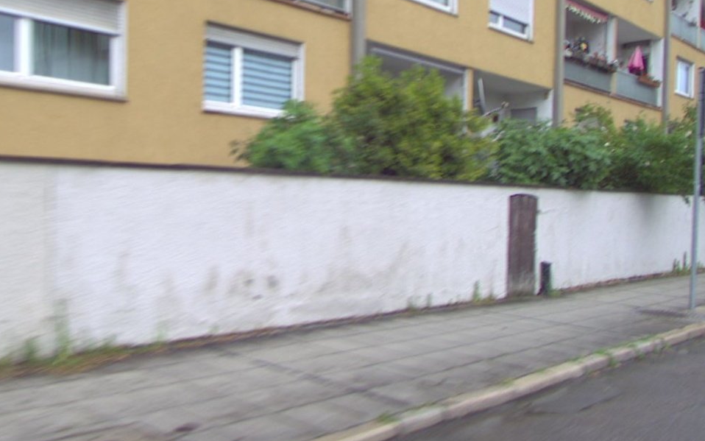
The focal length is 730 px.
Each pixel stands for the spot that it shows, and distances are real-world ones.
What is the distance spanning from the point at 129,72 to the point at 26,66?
156cm

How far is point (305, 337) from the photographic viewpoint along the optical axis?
7.95 metres

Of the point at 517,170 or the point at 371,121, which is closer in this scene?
the point at 371,121

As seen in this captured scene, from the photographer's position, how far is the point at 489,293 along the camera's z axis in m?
12.1

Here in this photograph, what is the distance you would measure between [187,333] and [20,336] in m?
1.85

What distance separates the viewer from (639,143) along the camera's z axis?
16913 millimetres

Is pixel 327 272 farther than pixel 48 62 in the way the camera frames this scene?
No

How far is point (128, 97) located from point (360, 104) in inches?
132

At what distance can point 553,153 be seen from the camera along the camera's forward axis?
14223 millimetres

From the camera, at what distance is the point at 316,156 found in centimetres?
889

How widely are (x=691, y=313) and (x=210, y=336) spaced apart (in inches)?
308

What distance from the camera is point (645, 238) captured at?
17593 mm

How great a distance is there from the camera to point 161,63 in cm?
1076

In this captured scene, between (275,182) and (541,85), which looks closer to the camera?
(275,182)

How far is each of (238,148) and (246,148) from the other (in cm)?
11

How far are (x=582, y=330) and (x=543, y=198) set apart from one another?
4315mm

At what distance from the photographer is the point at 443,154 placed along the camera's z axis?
11.7 metres

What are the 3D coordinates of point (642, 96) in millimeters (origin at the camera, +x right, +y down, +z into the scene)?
(9899, -4167, 27472)

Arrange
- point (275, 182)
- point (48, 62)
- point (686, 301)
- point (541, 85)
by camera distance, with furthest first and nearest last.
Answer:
1. point (541, 85)
2. point (686, 301)
3. point (48, 62)
4. point (275, 182)

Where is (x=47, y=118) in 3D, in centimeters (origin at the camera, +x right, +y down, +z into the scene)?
(-407, -131, 929)

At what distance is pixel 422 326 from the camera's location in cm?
923

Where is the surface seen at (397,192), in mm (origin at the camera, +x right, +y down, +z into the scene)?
(565, -362, 10064)

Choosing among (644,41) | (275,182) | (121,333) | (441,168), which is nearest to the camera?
(121,333)
